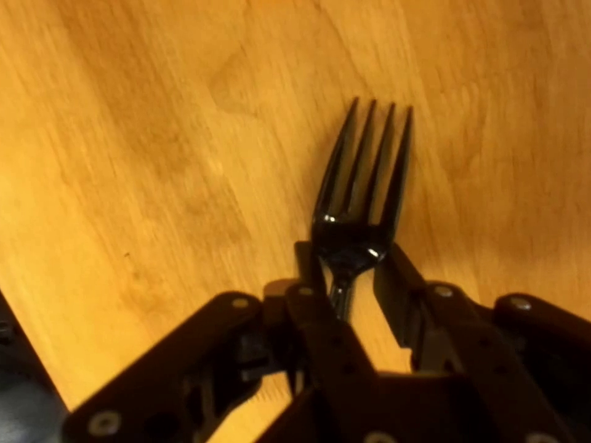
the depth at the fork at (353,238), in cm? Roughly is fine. about 15 centimeters
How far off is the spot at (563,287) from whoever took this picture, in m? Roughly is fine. about 0.16 meters
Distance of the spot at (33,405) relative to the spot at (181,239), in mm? about 604 millimeters
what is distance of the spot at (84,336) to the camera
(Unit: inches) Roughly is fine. about 9 inches
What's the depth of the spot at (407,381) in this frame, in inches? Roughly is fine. about 4 inches
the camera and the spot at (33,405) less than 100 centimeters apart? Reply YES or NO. YES
